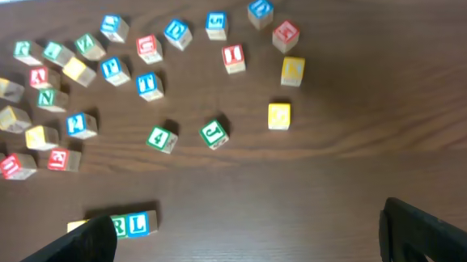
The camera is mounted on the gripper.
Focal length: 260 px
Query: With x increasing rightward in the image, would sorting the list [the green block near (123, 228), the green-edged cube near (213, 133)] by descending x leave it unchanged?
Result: no
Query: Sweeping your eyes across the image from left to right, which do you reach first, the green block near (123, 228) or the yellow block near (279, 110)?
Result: the green block
